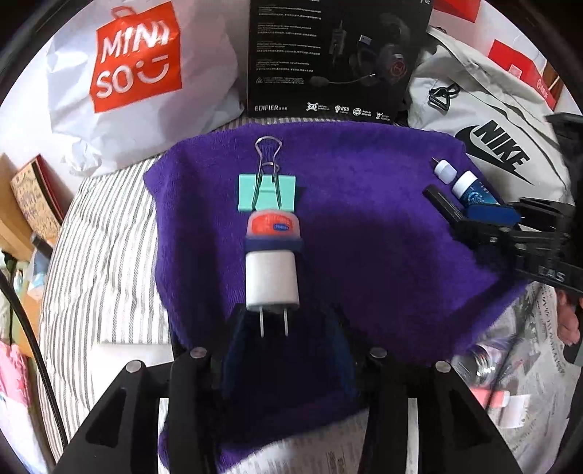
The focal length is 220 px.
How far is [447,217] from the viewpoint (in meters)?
0.176

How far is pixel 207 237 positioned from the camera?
0.143 metres

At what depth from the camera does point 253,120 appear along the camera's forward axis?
0.796 ft

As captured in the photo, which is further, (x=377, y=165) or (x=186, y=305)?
(x=377, y=165)

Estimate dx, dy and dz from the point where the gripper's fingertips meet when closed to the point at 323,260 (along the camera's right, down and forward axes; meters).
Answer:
(0.023, -0.030, 0.017)

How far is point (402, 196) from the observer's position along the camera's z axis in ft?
0.612

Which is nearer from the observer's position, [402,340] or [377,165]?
[402,340]

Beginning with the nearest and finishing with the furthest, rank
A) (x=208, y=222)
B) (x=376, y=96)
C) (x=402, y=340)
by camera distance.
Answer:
(x=402, y=340), (x=208, y=222), (x=376, y=96)

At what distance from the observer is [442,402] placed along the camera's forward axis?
4.7 centimetres

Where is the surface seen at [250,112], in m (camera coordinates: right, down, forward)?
(-0.048, -0.175, 0.237)

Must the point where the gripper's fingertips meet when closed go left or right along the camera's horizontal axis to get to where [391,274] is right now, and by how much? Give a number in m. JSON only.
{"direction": "right", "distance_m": 0.073}

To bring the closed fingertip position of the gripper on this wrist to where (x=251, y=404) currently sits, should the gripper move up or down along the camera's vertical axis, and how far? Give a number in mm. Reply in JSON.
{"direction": "down", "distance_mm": 48}

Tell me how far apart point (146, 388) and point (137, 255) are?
0.118 metres

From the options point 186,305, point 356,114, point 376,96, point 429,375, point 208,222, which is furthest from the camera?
point 356,114

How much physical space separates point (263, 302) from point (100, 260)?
15.2 centimetres

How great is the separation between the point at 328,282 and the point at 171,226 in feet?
0.338

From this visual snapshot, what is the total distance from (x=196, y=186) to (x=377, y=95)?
25.6 centimetres

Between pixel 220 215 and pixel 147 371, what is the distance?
0.388 feet

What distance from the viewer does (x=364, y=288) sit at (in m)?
0.140

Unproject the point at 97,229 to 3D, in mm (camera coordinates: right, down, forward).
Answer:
(-181, -23, 154)

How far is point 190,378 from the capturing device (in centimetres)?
6.1

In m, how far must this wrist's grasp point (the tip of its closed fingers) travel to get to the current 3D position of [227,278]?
0.043

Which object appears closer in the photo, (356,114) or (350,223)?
(350,223)

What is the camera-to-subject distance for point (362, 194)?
0.595 feet

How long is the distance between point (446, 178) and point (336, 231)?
0.549 feet

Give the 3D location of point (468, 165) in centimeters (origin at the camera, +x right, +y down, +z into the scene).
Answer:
(23.0, -11.2, 20.0)

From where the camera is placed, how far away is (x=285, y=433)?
0.306 ft
